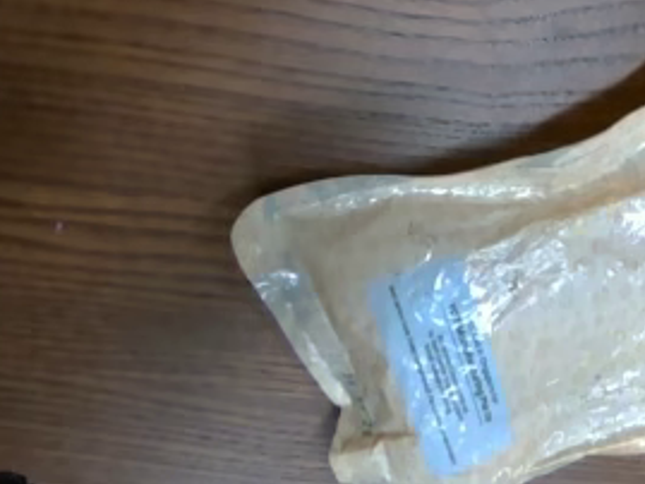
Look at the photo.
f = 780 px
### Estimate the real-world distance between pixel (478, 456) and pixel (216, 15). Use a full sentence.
Between pixel (478, 456) and pixel (216, 15), the distance is 17.6 centimeters.

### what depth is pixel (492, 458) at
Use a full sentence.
The distance from the camera to pixel (492, 458) is 27.0 centimeters.

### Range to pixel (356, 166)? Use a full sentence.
The estimated depth of pixel (356, 166) from the camera is 28.0 centimeters.

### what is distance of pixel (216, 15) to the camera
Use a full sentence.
Pixel (216, 15) lies at roughly 26.9 centimeters from the camera.

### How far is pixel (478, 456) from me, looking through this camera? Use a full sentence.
Pixel (478, 456) has a depth from the camera of 26.6 centimeters.

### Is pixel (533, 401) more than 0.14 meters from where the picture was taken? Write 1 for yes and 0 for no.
1

